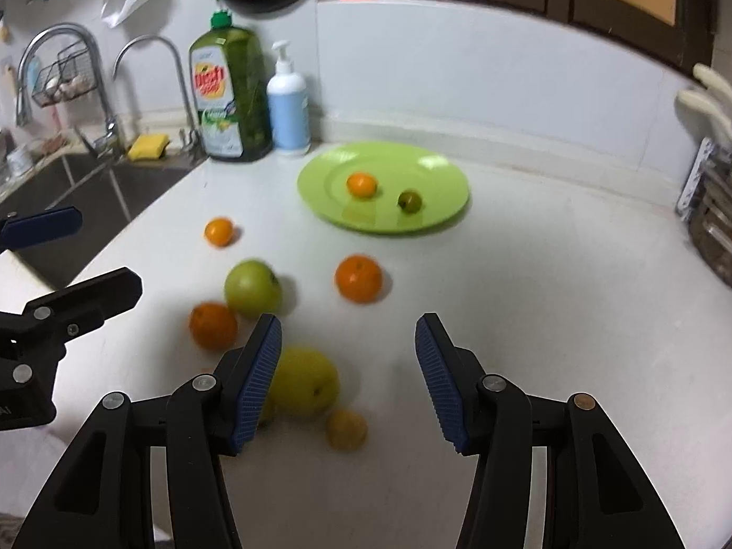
Q1. Consider two statements: the tap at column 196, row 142 is to the right of the orange at column 359, row 273, and the tap is to the left of the orange at column 359, row 273. Which statement fails, the first claim or the second claim? Answer in JSON.
A1. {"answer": "the first claim"}

Q2. Which horizontal direction in the camera image points from the tap toward the orange at column 359, row 273: right or left? Answer in JSON.
A2. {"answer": "right"}

Q3. If this photo were converted to a disparity image with closer points shown lighter, which would be lighter, the orange at column 359, row 273 or the large yellow-green fruit at column 304, row 387? Answer in JSON.
A3. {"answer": "the large yellow-green fruit"}

Q4. Sweeping your gaze up the frame from its lower edge, which would you notice first, the tap or the large yellow-green fruit at column 304, row 387? Answer in JSON.
A4. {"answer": "the large yellow-green fruit"}

Q5. Does the orange at column 359, row 273 fail to be nearer the camera than the tap? Answer in JSON.
A5. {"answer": "no"}

